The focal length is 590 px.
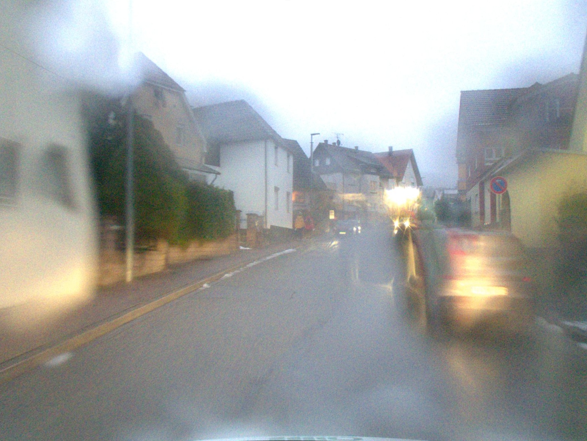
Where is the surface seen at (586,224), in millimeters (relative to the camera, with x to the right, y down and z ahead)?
(8164, 108, 16639)

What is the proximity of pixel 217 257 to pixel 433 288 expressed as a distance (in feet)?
42.2

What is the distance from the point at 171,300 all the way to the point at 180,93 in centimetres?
2356

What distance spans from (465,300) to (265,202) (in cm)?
2550

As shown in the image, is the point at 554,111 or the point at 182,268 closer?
the point at 182,268

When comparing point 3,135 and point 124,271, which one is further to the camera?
point 124,271

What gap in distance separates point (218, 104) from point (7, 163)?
31.3 metres

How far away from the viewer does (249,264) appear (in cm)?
1955

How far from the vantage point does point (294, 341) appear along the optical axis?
25.4ft

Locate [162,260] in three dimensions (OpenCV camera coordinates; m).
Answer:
(-3.40, 0.98, 15.33)

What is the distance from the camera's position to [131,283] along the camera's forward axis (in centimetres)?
1268

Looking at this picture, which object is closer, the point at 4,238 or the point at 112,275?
the point at 4,238

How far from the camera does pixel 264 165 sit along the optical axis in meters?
34.5

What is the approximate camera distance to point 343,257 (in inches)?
963

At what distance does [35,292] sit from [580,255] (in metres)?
14.4

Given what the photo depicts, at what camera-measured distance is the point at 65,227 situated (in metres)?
10.6

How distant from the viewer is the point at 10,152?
9279mm

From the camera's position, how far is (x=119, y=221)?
15204mm

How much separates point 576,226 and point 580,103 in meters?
6.48

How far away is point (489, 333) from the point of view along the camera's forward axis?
894cm

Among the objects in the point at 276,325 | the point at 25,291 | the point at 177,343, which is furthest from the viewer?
the point at 25,291

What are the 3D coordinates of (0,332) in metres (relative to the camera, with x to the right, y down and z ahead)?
(-3.68, 1.34, 7.39)

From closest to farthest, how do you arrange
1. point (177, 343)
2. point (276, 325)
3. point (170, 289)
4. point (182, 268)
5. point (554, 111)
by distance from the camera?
point (177, 343) → point (276, 325) → point (170, 289) → point (182, 268) → point (554, 111)
